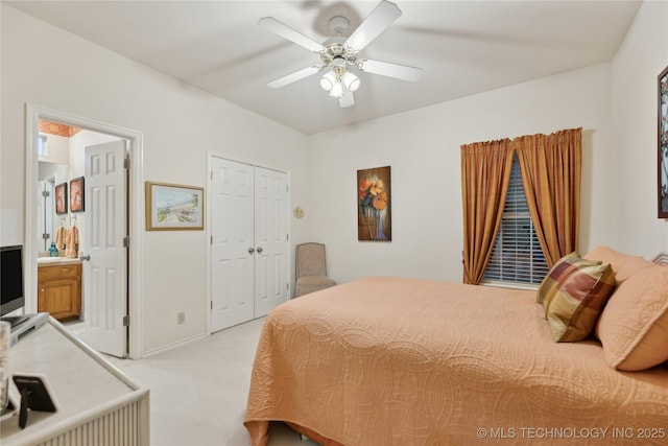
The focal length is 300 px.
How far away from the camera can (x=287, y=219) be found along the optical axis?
451 centimetres

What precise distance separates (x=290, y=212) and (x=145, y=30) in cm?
270

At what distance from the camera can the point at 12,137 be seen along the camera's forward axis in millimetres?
2068

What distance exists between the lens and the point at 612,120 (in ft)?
9.19

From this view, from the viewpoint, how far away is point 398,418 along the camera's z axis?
1.36 meters

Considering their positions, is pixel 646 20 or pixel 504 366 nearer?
pixel 504 366

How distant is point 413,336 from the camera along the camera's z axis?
1395 millimetres

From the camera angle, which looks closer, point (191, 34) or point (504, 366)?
point (504, 366)

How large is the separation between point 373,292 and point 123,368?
2266 millimetres

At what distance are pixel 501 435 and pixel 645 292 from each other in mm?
711

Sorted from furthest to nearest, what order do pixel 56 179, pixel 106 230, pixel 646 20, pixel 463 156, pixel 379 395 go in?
pixel 56 179 → pixel 463 156 → pixel 106 230 → pixel 646 20 → pixel 379 395

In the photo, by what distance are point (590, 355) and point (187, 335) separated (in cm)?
331

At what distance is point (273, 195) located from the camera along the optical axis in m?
4.30

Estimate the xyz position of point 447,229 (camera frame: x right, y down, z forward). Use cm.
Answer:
(136, 8, 364)

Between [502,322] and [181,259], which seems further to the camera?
[181,259]

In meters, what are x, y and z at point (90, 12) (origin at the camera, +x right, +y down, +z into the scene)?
(-1.72, -1.48, 2.13)

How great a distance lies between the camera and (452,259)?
3.61 metres

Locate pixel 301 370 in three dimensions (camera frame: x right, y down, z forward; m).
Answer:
(-0.18, 0.81, 1.66)

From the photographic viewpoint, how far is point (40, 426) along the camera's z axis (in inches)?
27.2

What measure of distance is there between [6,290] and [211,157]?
7.21 feet

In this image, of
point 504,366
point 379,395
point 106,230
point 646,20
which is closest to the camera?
point 504,366

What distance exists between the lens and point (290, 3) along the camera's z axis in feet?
6.67

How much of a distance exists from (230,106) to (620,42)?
3.79 metres
